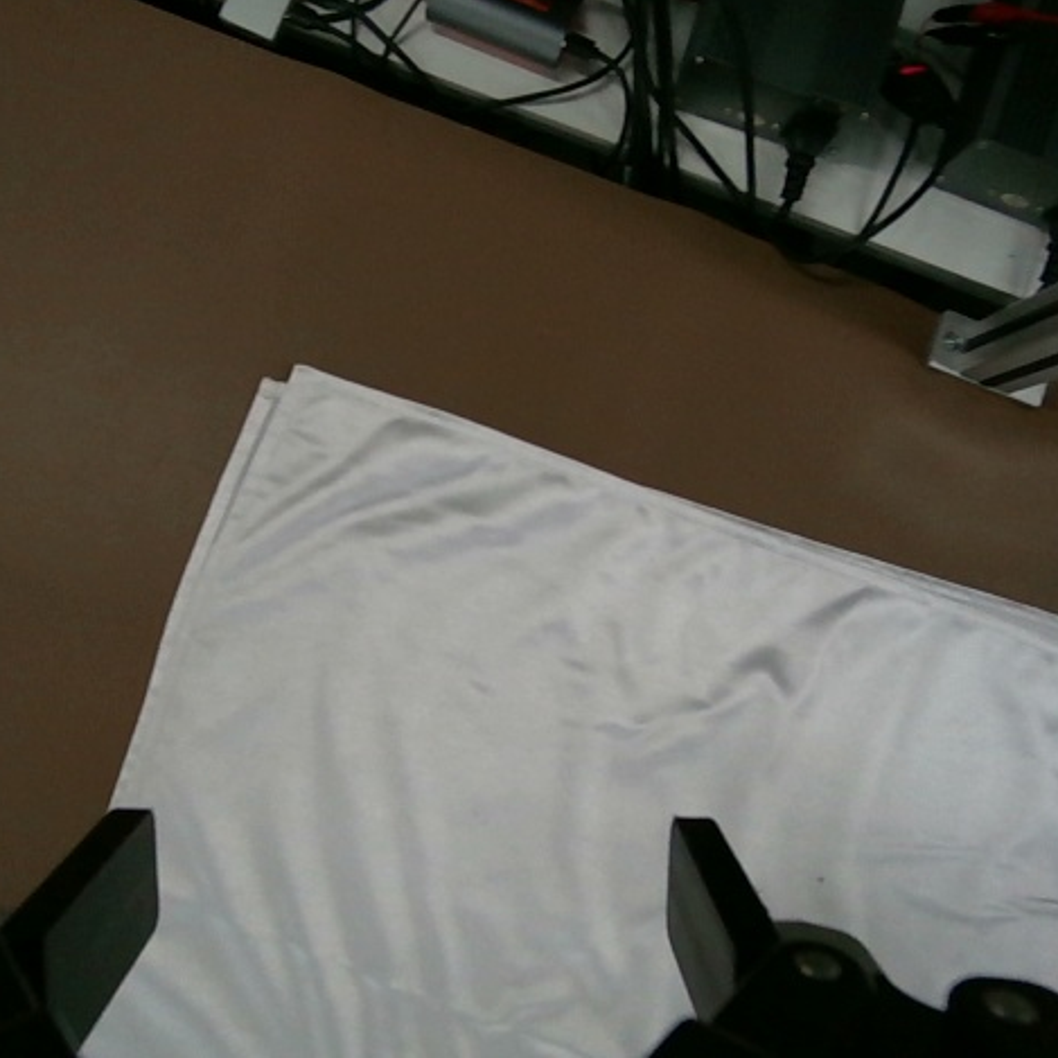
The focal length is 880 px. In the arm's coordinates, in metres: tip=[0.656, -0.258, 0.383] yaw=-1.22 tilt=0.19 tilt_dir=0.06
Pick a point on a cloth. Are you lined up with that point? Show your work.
Cloth: pixel (459, 657)
Going straight down, the gripper lands at: (422, 684)
Gap right in the picture: about 0.024 m
Gap up in the picture: about 0.017 m
Picture right, in the arm's axes = (cos(yaw), sin(yaw)) = (cos(-1.22), sin(-1.22)) = (0.344, -0.939)
Picture up, in the arm's axes = (-sin(yaw), cos(yaw)) = (0.939, 0.344)
Move = gap right * picture right + gap up * picture up = 0.024 * (0.344, -0.939) + 0.017 * (0.939, 0.344) = (0.024, -0.017) m
New position = tip + move = (0.656, -0.258) + (0.024, -0.017) = (0.680, -0.275) m
Length of the move = sqrt(0.024^2 + (-0.017)^2) = 0.029 m
Lined up (within 0.02 m)? 0.029 >= 0.02, so no
